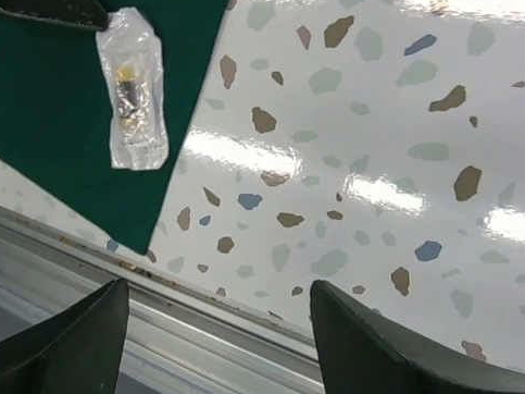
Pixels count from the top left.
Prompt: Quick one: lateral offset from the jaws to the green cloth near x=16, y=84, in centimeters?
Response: 18.2 centimeters to the left, roughly.

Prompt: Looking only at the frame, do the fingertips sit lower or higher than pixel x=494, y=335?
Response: The fingertips are higher in the frame.

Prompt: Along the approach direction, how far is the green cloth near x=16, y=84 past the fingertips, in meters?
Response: Looks like 0.261 meters.

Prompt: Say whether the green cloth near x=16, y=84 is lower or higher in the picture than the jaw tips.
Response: The green cloth near x=16, y=84 is higher in the picture.

